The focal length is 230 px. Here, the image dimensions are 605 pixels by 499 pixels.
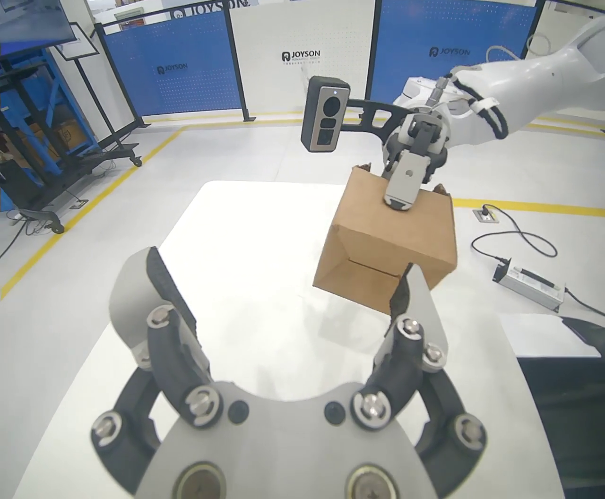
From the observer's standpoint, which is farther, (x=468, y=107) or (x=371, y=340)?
(x=371, y=340)

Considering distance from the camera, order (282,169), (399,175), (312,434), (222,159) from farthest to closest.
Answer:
(222,159), (282,169), (399,175), (312,434)

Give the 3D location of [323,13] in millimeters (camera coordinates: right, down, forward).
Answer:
(325, -2295, 2014)

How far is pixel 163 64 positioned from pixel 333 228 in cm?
355.4

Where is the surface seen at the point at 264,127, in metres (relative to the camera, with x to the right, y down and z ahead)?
(-0.293, -1.498, 2.659)

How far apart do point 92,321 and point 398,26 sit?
3.33 metres

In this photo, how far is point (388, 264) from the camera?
0.510 ft

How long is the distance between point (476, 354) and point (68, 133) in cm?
336.1

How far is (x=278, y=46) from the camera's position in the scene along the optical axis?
7.425ft

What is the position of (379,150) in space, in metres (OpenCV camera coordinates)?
(0.833, -0.949, 2.059)

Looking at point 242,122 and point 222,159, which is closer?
point 222,159

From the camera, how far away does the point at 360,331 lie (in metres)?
0.32

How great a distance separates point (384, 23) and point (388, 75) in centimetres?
46.6

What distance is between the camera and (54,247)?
1.44 metres

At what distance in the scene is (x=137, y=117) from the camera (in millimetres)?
3015

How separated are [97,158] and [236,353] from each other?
259.1cm

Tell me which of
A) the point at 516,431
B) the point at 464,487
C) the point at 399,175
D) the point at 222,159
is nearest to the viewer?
the point at 399,175

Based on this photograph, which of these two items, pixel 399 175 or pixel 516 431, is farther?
pixel 516 431

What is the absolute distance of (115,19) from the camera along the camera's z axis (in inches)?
86.76

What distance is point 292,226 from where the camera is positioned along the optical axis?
484 millimetres

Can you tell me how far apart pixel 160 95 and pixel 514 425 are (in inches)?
152.97

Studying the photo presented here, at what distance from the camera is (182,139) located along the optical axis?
102.55 inches

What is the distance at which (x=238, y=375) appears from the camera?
28.8cm
